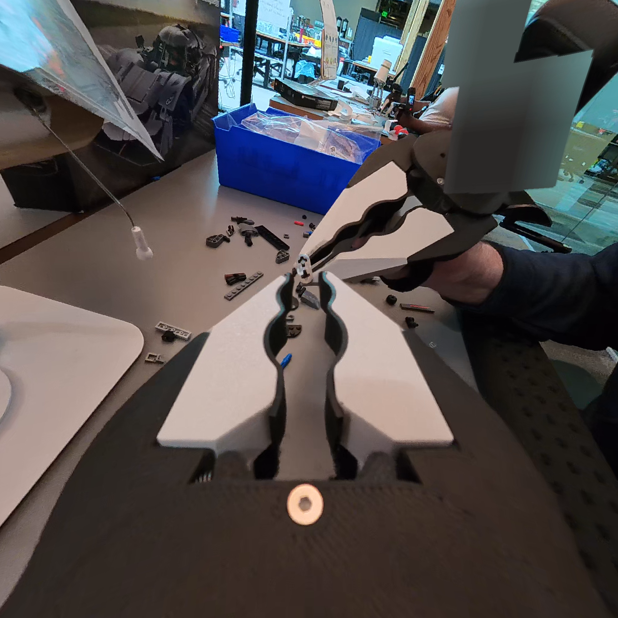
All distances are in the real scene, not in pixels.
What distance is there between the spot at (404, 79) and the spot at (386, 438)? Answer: It comes to 6.427 m.
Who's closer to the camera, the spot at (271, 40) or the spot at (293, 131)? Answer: Closer: the spot at (293, 131)
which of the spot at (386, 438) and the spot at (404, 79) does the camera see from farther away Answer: The farther one is the spot at (404, 79).
